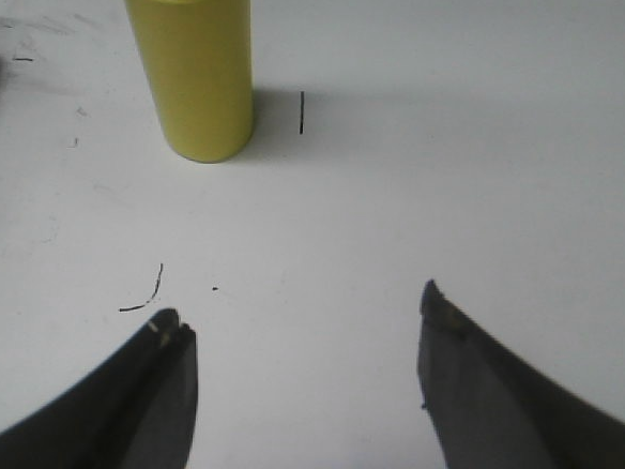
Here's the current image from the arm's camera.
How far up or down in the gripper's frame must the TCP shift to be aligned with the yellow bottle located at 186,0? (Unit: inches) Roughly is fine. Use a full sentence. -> The up/down offset of the yellow bottle located at 186,0 from the tool axis, in the gripper's own frame, is 3 in up.
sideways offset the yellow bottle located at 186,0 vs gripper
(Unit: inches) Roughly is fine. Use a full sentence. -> The sideways correction needed to align the end effector with the yellow bottle located at 186,0 is 2 in left.
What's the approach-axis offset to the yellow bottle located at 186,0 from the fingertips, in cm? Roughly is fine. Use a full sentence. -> Depth-wise, along the approach, the yellow bottle located at 186,0 lies in front of the fingers by 15 cm.
